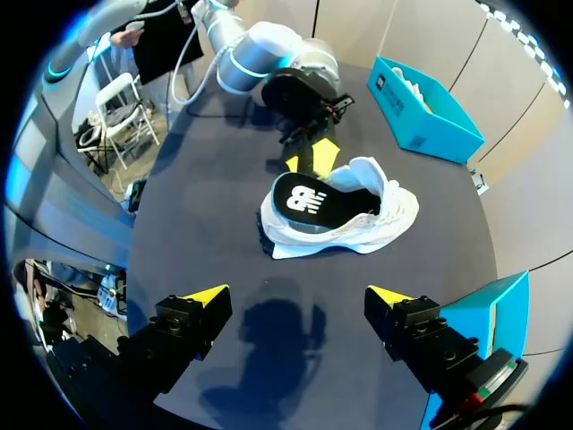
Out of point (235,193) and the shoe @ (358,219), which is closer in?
the shoe @ (358,219)

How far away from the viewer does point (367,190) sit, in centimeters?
approximately 24.7 cm

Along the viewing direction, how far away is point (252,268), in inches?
approximately 11.6 in

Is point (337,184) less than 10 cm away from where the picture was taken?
no

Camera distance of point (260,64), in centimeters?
approximately 25.5 cm

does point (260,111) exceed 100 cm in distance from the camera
no

